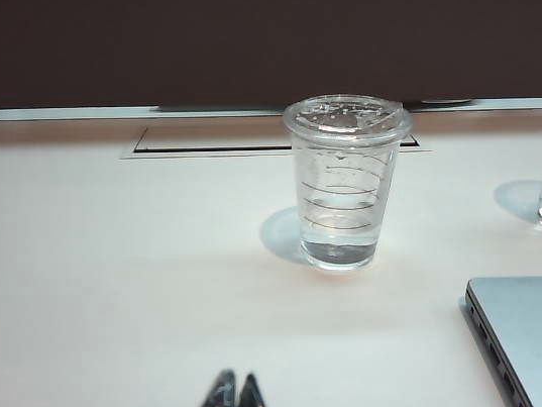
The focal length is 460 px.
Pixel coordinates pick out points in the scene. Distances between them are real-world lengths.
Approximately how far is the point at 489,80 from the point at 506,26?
0.256 ft

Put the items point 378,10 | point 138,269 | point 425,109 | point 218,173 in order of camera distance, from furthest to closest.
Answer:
point 425,109 > point 378,10 > point 218,173 > point 138,269

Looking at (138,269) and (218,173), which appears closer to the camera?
(138,269)

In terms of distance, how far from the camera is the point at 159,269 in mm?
391

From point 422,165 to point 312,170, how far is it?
27.6cm

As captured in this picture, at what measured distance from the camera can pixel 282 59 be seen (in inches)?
26.91

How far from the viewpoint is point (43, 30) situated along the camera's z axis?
66.6 cm

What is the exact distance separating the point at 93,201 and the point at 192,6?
1.048 ft

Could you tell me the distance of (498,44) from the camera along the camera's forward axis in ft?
2.200

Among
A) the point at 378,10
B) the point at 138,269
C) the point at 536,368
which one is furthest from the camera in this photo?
the point at 378,10

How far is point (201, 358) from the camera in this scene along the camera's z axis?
0.304 meters

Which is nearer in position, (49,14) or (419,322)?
(419,322)

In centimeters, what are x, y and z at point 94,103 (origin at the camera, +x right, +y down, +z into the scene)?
(-27.4, -15.5, 72.3)

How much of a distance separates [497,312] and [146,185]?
15.13 inches

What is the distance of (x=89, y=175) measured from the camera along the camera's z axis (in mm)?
561

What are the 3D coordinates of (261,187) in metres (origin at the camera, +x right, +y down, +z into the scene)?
(-0.010, -0.018, 0.521)

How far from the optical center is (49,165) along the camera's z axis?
58.8 centimetres

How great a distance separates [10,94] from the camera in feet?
2.350

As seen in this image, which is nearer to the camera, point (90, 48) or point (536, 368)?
point (536, 368)

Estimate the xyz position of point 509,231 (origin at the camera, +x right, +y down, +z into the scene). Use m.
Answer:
(0.225, 0.027, 0.428)

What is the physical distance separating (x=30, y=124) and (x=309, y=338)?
1.999ft

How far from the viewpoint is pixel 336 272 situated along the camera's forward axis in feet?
1.249

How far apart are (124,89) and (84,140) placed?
0.350 ft
